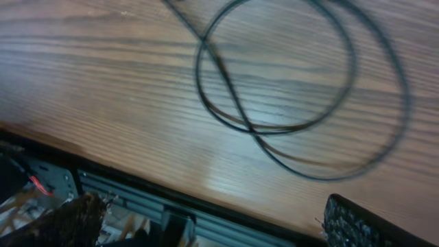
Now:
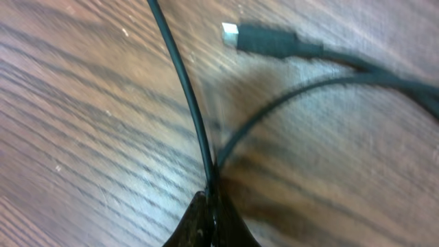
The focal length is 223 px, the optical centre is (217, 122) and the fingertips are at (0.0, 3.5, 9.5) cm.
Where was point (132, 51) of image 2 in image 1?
[133, 23]
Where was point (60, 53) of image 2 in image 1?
[100, 40]
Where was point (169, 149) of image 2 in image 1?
[176, 67]
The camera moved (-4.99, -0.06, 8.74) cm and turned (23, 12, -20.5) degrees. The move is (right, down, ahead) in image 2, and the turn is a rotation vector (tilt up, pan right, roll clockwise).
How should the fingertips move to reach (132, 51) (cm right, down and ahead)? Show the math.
In image 1: (133, 23)
Lens distortion: small
With the camera's turn undone = (133, 23) rotated by (-23, -12, 20.5) degrees = (114, 83)
Shift in y = 83 - 51 = 32 px
Pixels from centre = 83 - 122 = -39 px
Depth = (focal length * move down - pixels from centre * move ahead) / shift = (223 * (-0.06) - (-39) * 8.74) / 32 = (-13.38 - (-340.86)) / 32 = 327.48 / 32 = 10.2 cm
Right of the camera = (x - centre x) * depth / focal length = (132 - 217) * 10.2 / 223 = -3.9 cm
Down from the camera = (y - centre y) * depth / focal length = (51 - 122) * 10.2 / 223 = -3.2 cm
From the fingertips = (right, down, depth) - fingertips = (-3.9, -3.2, 10.2) - (0.0, 3.5, 9.5) = (-3.9, -6.7, 0.7) cm
Would the fingertips close on that exact spot? no
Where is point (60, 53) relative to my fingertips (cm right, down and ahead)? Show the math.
In image 1: (100, 40)
Lens distortion: small
With the camera's turn undone = (100, 40) rotated by (-23, -12, 20.5) degrees = (72, 83)
Shift in y = 83 - 53 = 30 px
Pixels from centre = 83 - 122 = -39 px
Depth = (focal length * move down - pixels from centre * move ahead) / shift = (223 * (-0.06) - (-39) * 8.74) / 30 = (-13.38 - (-340.86)) / 30 = 327.48 / 30 = 10.9 cm
Right of the camera = (x - centre x) * depth / focal length = (60 - 217) * 10.9 / 223 = -7.7 cm
Down from the camera = (y - centre y) * depth / focal length = (53 - 122) * 10.9 / 223 = -3.4 cm
From the fingertips = (right, down, depth) - fingertips = (-7.7, -3.4, 10.9) - (0.0, 3.5, 9.5) = (-7.7, -6.9, 1.4) cm
Would the fingertips close on that exact spot? no
